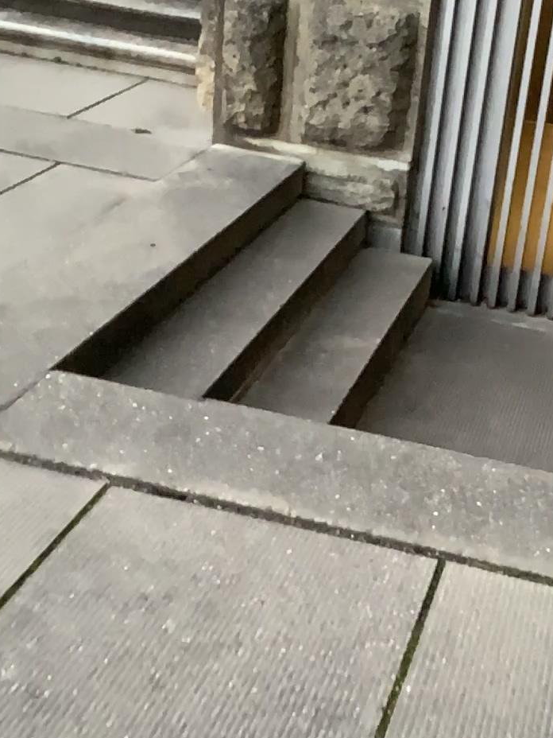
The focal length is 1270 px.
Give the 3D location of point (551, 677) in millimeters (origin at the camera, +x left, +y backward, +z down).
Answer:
(-500, -2288, 560)

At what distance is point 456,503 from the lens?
9.17 ft

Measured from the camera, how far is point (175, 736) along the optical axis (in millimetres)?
2090

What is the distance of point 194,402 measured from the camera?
3147 mm

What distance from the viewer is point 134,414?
3.03 meters

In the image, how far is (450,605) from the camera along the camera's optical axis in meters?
2.48

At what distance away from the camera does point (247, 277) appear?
170 inches

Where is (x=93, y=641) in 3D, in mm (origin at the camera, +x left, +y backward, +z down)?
(324, -2298, 483)

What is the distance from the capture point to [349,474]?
113 inches

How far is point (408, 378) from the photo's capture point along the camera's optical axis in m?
4.57

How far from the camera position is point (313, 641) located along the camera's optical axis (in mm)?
2350
